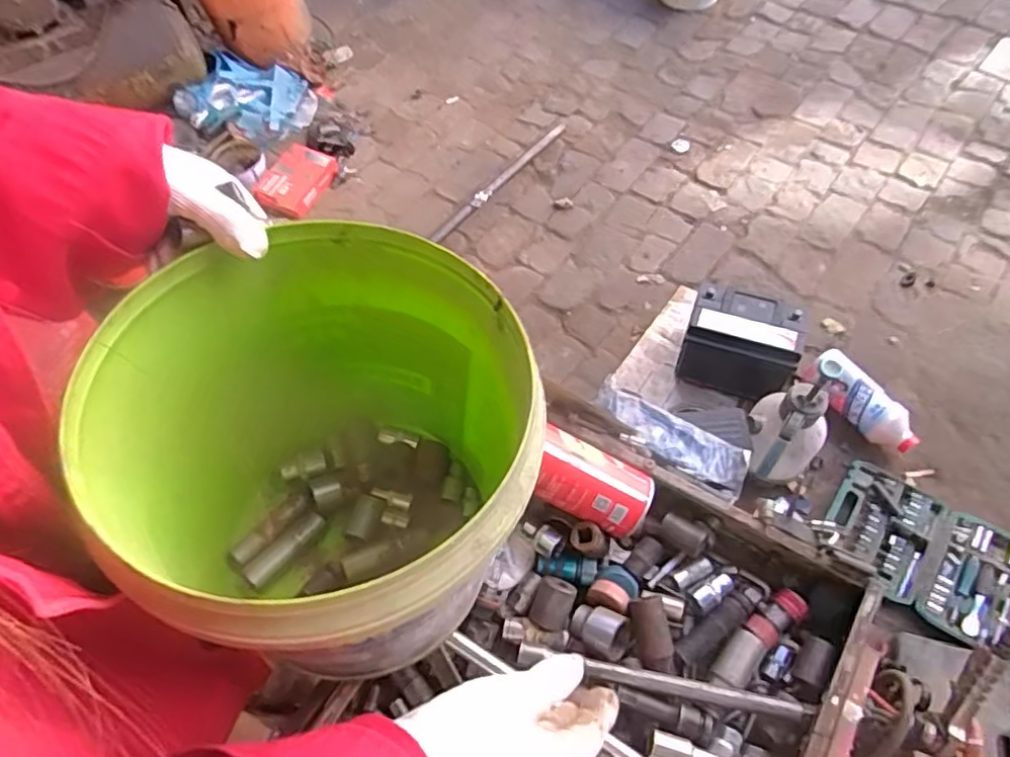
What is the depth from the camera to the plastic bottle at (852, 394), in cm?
136.9
